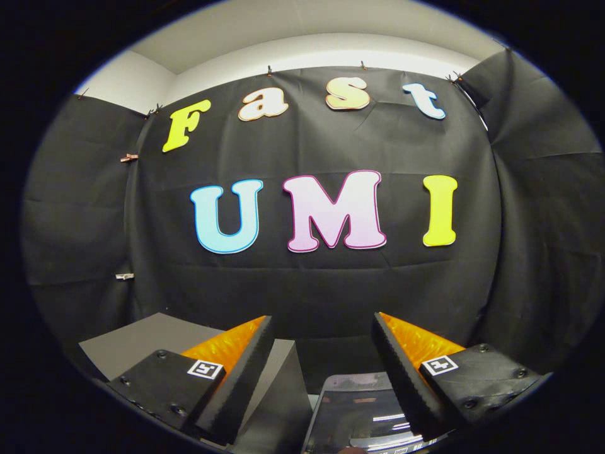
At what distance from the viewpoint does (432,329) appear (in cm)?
66.1

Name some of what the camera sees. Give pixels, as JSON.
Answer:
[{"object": "glossy dark panel", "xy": [358, 419]}]

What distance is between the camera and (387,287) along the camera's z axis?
70.1 cm

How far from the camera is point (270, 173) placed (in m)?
0.76

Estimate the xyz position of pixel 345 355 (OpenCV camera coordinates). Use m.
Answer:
(0.174, 0.666, 0.725)

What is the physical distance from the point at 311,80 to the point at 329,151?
0.50 meters

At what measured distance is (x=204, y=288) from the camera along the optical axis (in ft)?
2.65

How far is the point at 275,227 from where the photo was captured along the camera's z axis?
76.2cm

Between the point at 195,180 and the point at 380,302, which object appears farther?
the point at 195,180

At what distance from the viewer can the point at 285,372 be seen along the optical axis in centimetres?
26.0

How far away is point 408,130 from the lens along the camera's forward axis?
683 mm

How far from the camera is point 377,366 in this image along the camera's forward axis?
70.0 centimetres

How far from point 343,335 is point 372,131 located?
98.0 centimetres

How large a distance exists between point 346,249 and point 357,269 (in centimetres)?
9.7

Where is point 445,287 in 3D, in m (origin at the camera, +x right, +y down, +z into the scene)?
(0.595, 0.291, 0.659)

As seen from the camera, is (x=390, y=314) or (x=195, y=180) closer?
(x=390, y=314)

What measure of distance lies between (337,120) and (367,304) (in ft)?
2.85
